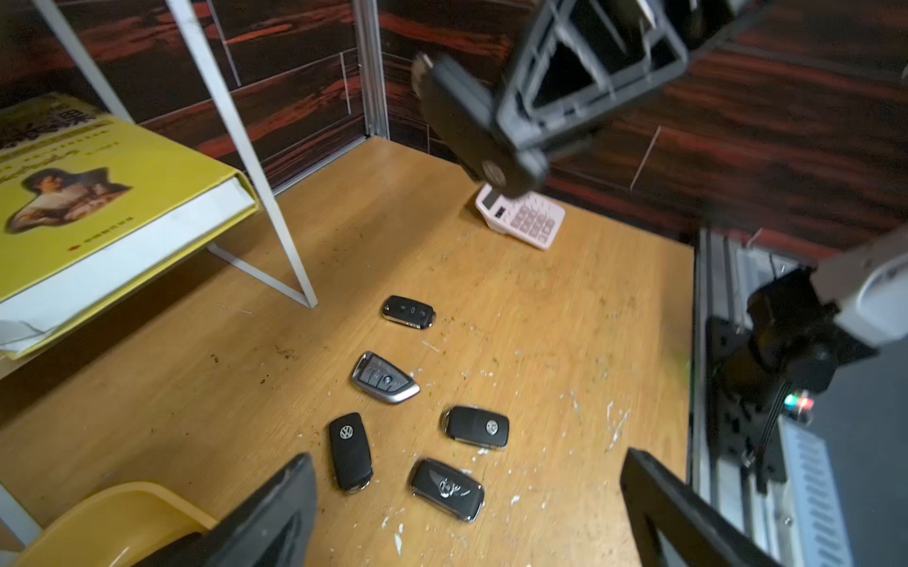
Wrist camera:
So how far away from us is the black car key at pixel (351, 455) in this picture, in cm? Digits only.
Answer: 30.3
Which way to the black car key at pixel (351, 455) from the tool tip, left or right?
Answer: left
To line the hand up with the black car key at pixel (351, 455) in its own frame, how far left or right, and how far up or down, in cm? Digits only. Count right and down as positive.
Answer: -10.9, 18.3
